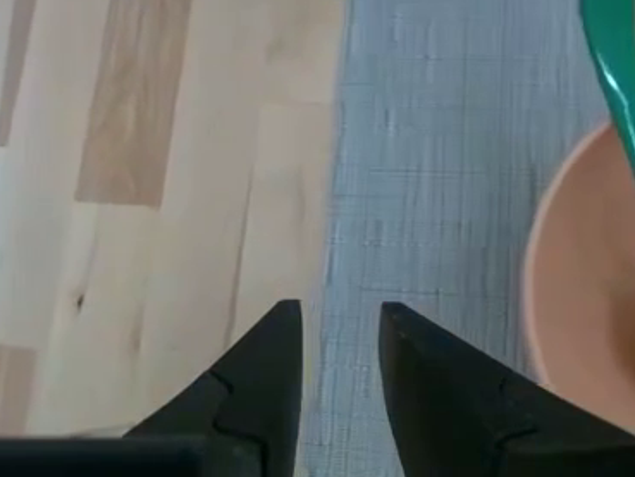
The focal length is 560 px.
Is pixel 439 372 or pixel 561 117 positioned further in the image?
pixel 561 117

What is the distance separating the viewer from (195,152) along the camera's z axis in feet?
0.889

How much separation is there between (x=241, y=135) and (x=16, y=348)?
151 mm

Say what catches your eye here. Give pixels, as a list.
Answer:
- bowl (598, 303)

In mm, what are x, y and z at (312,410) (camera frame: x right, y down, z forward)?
(-3, 75, 244)

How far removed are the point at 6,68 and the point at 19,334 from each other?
0.142 metres

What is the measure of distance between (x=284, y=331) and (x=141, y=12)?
0.255 m

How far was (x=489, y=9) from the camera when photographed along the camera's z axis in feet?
0.899

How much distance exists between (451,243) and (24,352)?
0.208m

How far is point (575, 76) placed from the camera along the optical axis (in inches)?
10.31

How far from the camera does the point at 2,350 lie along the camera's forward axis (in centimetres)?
26.6

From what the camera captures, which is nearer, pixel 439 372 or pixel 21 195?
pixel 439 372

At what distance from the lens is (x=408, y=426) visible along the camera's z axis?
88 mm

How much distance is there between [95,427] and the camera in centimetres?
25.5

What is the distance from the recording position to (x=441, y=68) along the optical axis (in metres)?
0.270

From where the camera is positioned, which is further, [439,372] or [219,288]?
[219,288]

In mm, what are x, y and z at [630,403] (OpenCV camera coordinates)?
(118, 62, 216)

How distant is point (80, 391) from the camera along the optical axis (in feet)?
0.847
